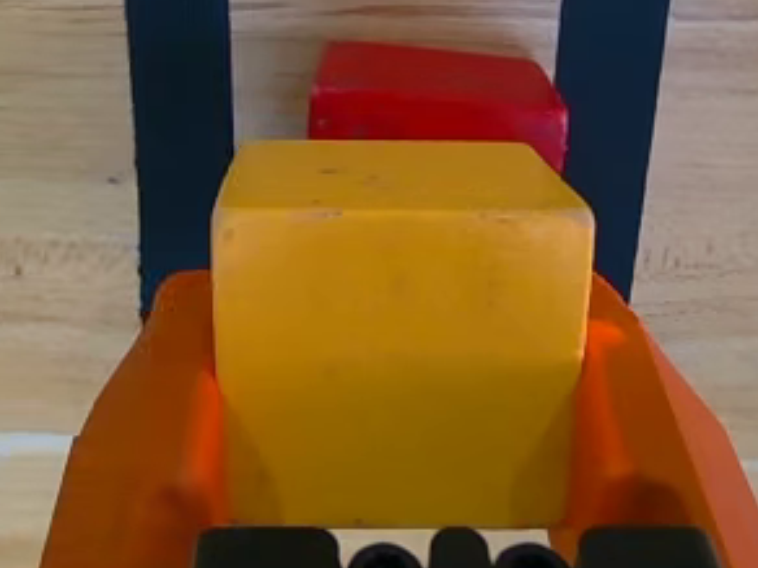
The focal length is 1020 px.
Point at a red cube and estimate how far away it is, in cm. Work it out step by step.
Pixel: (434, 99)
Edge pixels: (311, 83), (566, 118)
Apparent size = sqrt((566 - 311)^2 + (118 - 83)^2) = 257 px
Physical size ≈ 4.0 cm
Distance = focal length * physical size / apparent size = 1020 * 4.0 / 257 = 15.9 cm
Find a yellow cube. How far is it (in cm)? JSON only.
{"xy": [401, 320], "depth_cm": 11.3}
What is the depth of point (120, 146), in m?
0.204
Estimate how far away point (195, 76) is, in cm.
19.8
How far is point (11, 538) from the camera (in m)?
0.241
